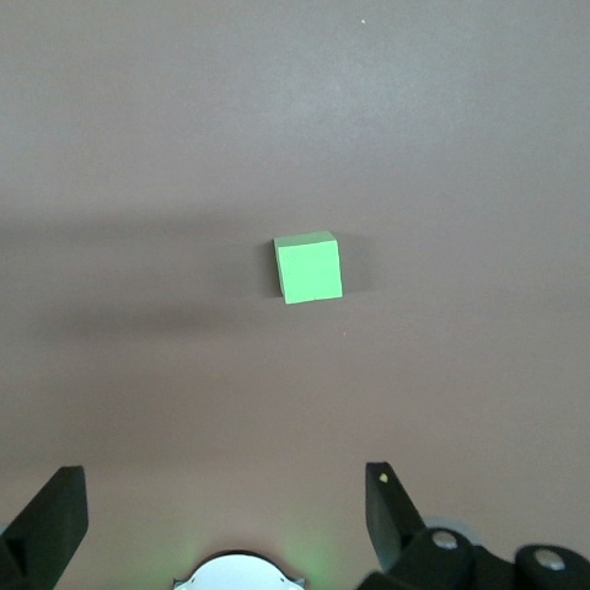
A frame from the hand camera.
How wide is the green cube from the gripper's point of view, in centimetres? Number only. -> 6.1
